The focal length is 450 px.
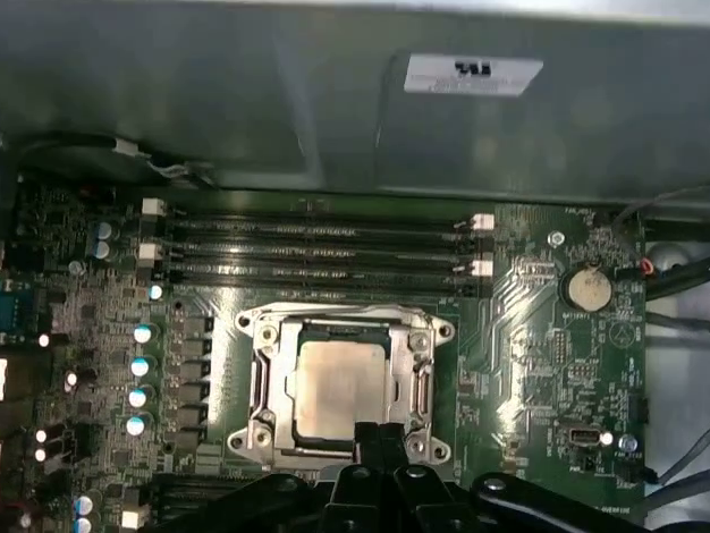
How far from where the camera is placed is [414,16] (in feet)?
0.28

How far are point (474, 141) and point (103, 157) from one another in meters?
0.14

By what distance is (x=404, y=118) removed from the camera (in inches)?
5.25

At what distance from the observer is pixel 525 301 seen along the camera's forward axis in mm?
213

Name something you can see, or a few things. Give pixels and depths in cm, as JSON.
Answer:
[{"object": "silver cpu cover", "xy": [341, 323], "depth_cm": 20.7}, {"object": "coin battery", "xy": [588, 289], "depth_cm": 20.8}]

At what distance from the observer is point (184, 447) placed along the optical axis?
20.4 cm

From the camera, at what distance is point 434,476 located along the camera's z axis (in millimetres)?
112

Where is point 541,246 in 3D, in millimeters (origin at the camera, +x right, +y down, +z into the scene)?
(89, -9, 215)

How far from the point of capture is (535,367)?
210mm

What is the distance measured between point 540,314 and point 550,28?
0.15 meters

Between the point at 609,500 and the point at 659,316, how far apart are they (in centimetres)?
9.2

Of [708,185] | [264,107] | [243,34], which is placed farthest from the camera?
[708,185]

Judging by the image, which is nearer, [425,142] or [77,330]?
[425,142]

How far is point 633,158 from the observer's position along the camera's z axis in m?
0.16

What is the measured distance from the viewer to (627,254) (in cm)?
21.5

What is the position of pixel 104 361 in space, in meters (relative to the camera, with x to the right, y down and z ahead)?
(-0.117, 0.044, 0.207)

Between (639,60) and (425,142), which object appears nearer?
(639,60)
